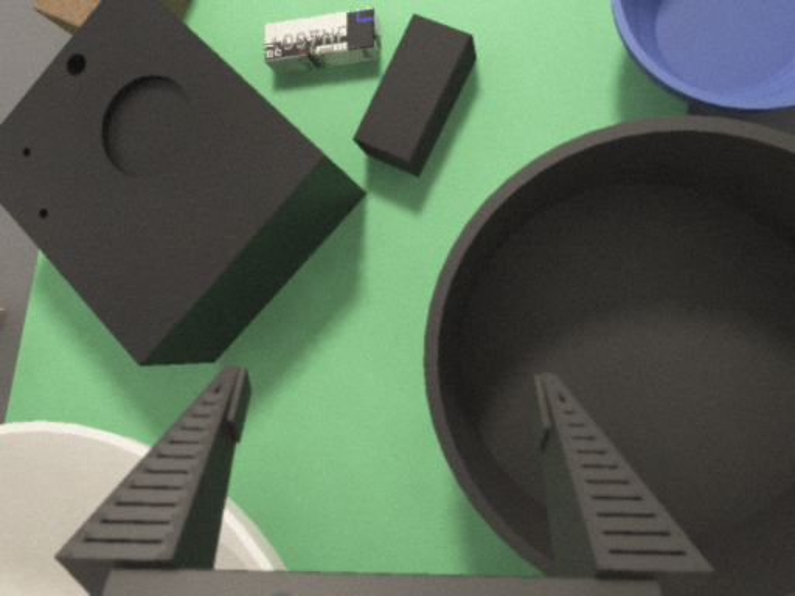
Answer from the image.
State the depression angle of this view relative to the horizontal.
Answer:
76 deg.
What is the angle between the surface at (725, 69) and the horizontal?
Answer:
0 deg.
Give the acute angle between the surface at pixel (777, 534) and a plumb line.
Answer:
0 deg.
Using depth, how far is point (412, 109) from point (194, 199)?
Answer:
9.9 centimetres.
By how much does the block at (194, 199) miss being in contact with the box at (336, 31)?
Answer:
1.2 centimetres.
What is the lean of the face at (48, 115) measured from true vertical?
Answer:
90 deg.
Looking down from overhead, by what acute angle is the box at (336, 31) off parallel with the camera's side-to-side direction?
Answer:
1 deg.
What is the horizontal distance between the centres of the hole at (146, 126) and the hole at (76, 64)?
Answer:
4.7 centimetres.
